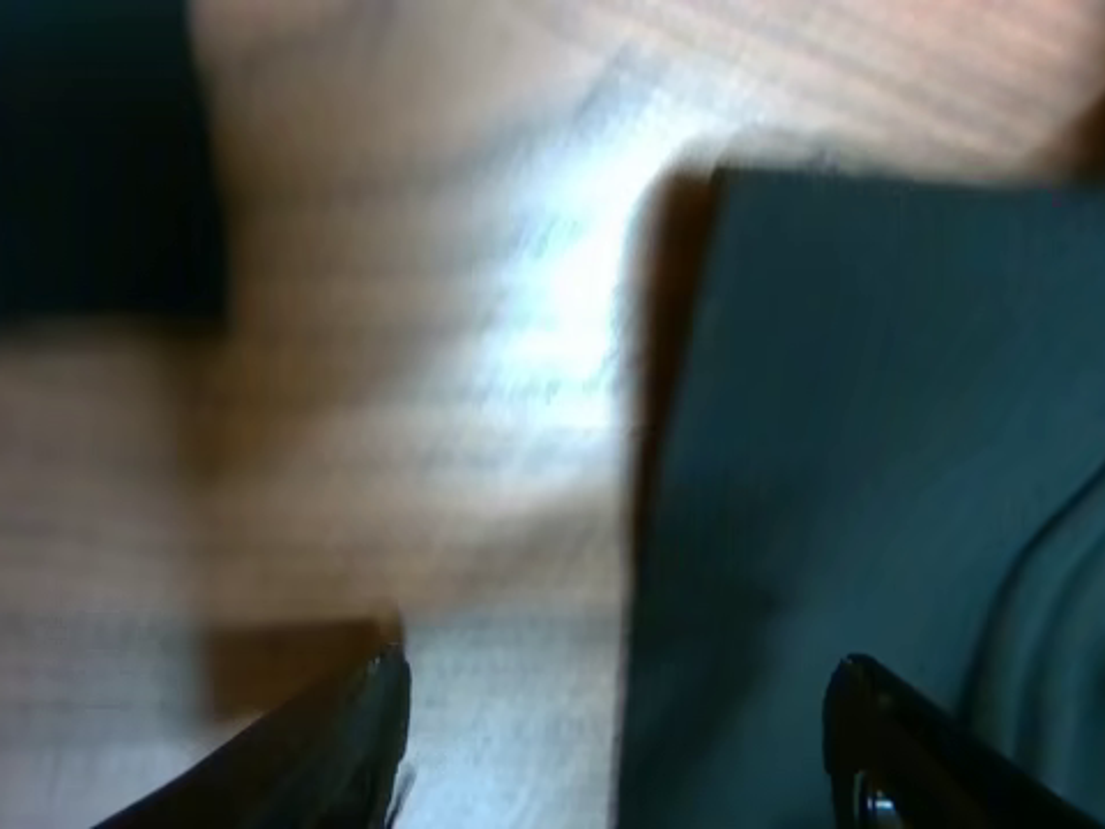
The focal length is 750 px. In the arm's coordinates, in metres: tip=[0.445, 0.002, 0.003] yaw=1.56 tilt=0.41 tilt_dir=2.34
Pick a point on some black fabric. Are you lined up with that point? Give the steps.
Black fabric: at (49, 185)
Where the gripper would land: (588, 635)
Offset right in the picture ~ -0.060 m
Offset up in the picture ~ 0.060 m
Picture right, in the arm's axes = (cos(yaw), sin(yaw)) = (cos(1.56), sin(1.56)) = (0.011, 1.000)
Picture up, in the arm's axes = (-sin(yaw), cos(yaw)) = (-1.000, 0.011)
Move = offset right * picture right + offset up * picture up = -0.060 * (0.011, 1.000) + 0.060 * (-1.000, 0.011) = (-0.061, -0.059) m
New position = tip + move = (0.445, 0.002) + (-0.061, -0.059) = (0.384, -0.057) m
Distance to move = sqrt((-0.061)**2 + (-0.059)**2) = 0.085 m
Lined up (within 0.02 m)? 0.085 >= 0.02, so no
